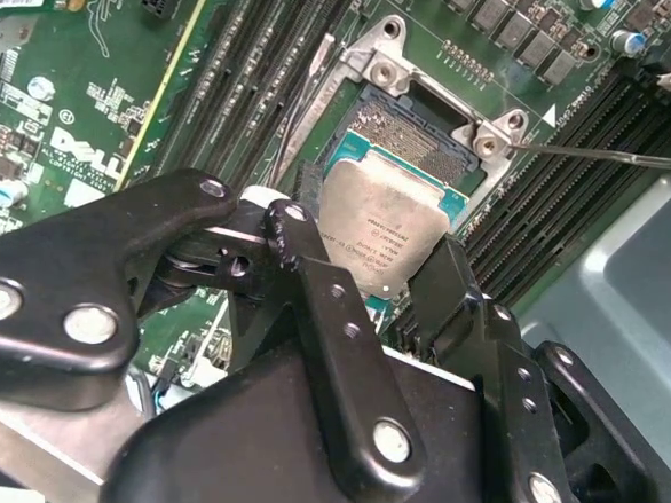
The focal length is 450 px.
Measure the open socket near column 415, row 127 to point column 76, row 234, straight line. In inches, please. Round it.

About 5 in.

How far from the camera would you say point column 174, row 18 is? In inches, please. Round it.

About 6 in.

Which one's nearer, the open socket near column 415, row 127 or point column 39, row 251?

Point column 39, row 251.

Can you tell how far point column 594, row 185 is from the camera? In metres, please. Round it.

About 0.18 m.

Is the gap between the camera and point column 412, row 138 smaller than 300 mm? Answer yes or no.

Yes.

